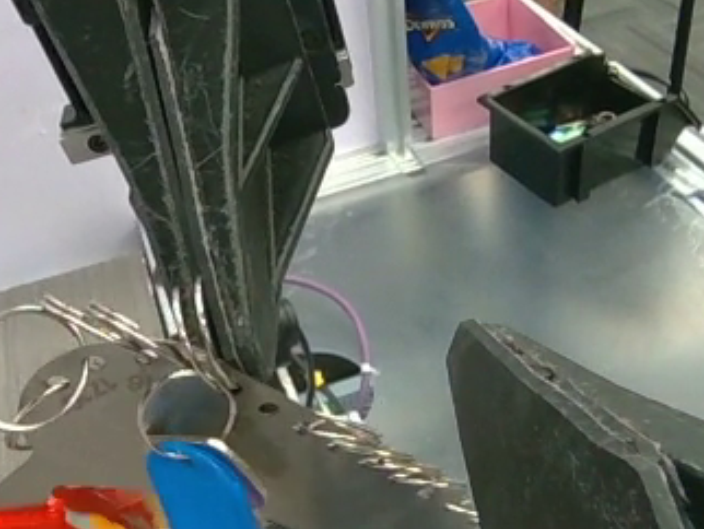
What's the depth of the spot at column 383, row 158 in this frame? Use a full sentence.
Seen from the camera, the spot at column 383, row 158 lies at a depth of 95.3 cm.
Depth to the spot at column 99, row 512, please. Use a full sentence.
The spot at column 99, row 512 lies at roughly 18.3 cm from the camera.
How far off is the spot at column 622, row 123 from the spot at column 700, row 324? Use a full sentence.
The Euclidean distance from the spot at column 700, row 324 to the spot at column 622, row 123 measures 21.0 cm.
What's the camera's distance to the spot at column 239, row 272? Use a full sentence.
Relative to the camera, the spot at column 239, row 272 sits at a depth of 16.1 cm.
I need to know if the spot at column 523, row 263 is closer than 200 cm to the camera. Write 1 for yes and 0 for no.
1
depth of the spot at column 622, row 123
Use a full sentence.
From where the picture was taken, the spot at column 622, row 123 is about 84.3 cm away.
